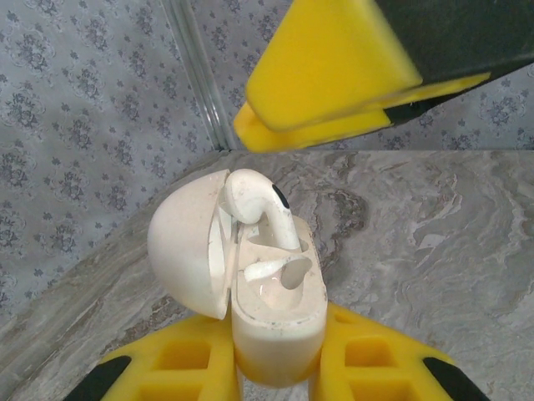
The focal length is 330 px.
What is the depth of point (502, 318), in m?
0.290
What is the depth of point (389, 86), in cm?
6.7
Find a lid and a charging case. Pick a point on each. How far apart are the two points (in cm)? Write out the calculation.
Lid: pixel (192, 233), depth ≈ 6.7 cm
Charging case: pixel (212, 261), depth ≈ 6.5 cm
Gap across the image ≈ 0.7 cm
Depth gap = 6.7 - 6.5 = 0.2 cm
Distance = √(gap across the image² + depth gap²) = √(0.7² + 0.2²) = 0.7 cm
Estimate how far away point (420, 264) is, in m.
0.361
